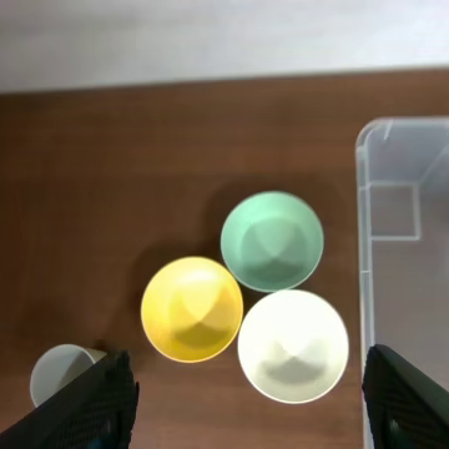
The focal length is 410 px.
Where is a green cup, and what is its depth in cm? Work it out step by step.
Position in the image: (271, 238)
Edges: (221, 241), (322, 241)
Apparent span = 322 - 221 = 101 px
Actual span: about 12.1 cm
Depth = focal length * actual span / apparent span = 410 * 12.1 / 101 = 49.1 cm
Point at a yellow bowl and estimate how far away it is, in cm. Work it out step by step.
Position in the image: (193, 293)
Edges: (192, 257), (192, 362)
Apparent span = 362 - 257 = 105 px
Actual span: about 12.1 cm
Depth = focal length * actual span / apparent span = 410 * 12.1 / 105 = 47.2 cm
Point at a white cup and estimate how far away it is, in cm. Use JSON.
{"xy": [66, 361], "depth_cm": 46.1}
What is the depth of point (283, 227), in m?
0.525
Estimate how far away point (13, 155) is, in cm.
61.4
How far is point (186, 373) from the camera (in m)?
0.492
